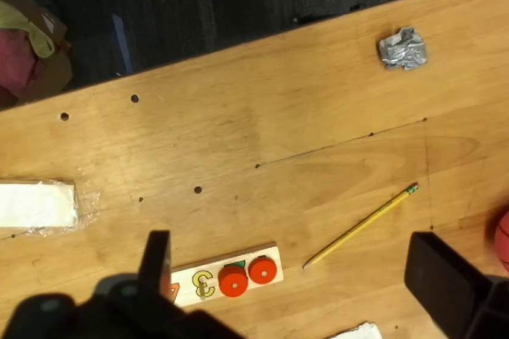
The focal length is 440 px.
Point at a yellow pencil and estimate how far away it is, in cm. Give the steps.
Pixel: (362, 225)
Opposite edges: (302, 268), (417, 184)
Span in pixels = √((417 - 302)² + (268 - 184)²) = 142 px
True span ≈ 18.2 cm
Distance from the camera = focal length × true span / span in pixels = 440 × 18.2 / 142 = 56.4 cm
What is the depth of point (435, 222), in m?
0.593
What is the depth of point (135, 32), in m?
1.376
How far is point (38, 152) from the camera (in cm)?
50.1
